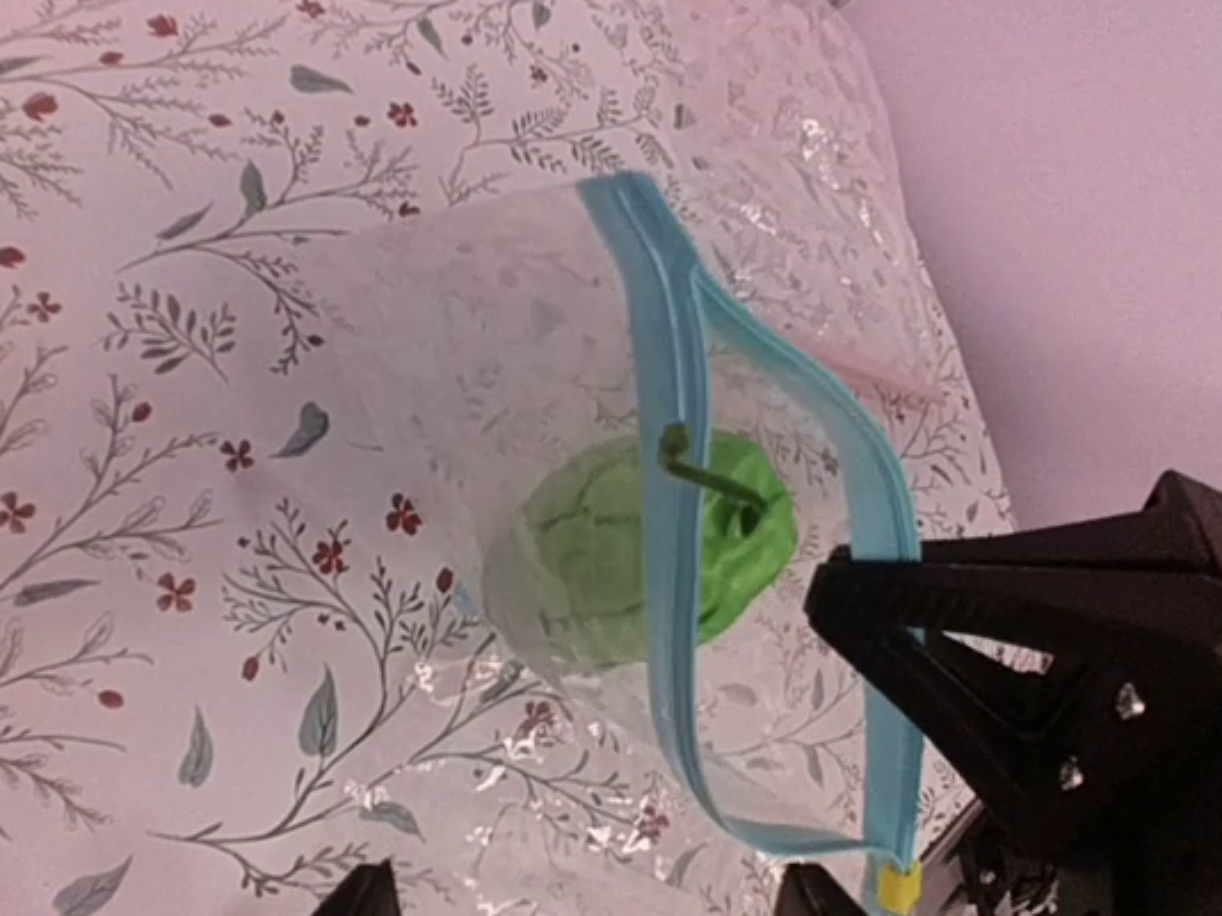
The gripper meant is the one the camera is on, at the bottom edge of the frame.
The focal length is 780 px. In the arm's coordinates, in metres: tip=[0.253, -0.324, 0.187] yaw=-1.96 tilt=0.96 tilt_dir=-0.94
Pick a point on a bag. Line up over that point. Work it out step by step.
Bag: at (526, 407)
Where the gripper would land: (266, 803)
Error right in the image ≈ 0.096 m
Error up in the image ≈ 0.168 m
Image right, in the arm's axes = (cos(yaw), sin(yaw)) = (cos(-1.96), sin(-1.96)) = (-0.379, -0.925)
Image up, in the arm's axes = (-sin(yaw), cos(yaw)) = (0.925, -0.379)
Move = error right × image right + error up × image up = 0.096 × (-0.379, -0.925) + 0.168 × (0.925, -0.379) = (0.119, -0.152) m
Target = tip + move = (0.253, -0.324) + (0.119, -0.152) = (0.372, -0.476) m
Length of the move = √(0.119² + (-0.152)²) = 0.193 m
Lined up to begin with (within 0.02 m)? 0.193 ≥ 0.02, so no
